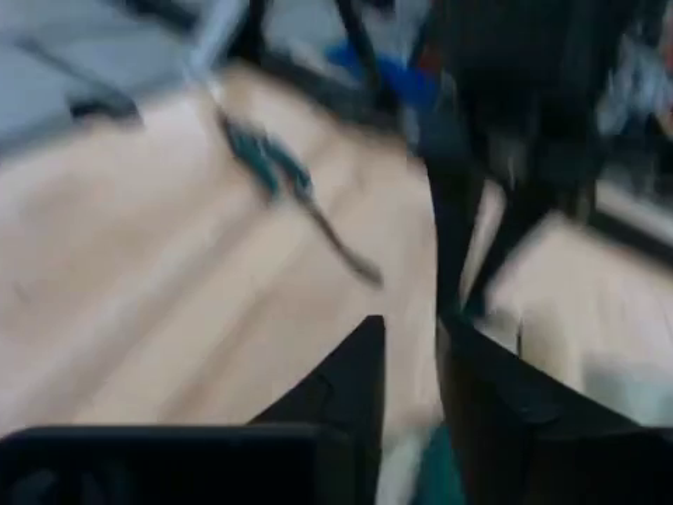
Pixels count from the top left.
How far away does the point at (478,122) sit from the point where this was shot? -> 181 mm
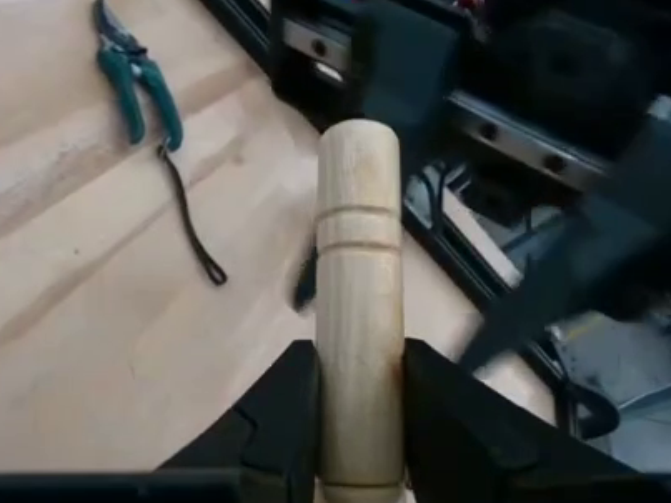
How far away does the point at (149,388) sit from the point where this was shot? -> 309 mm
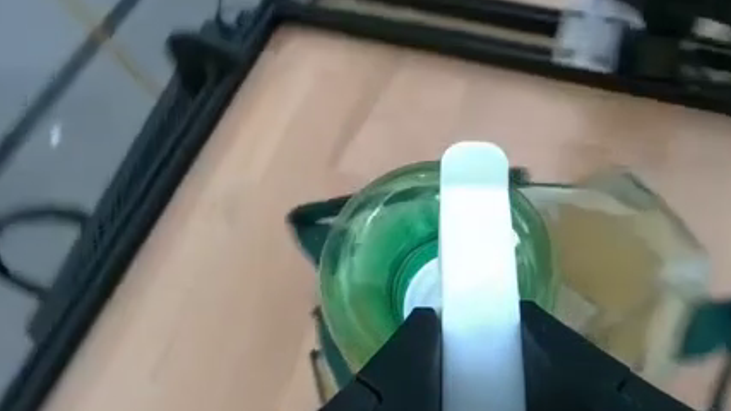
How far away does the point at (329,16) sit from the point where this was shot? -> 560 mm
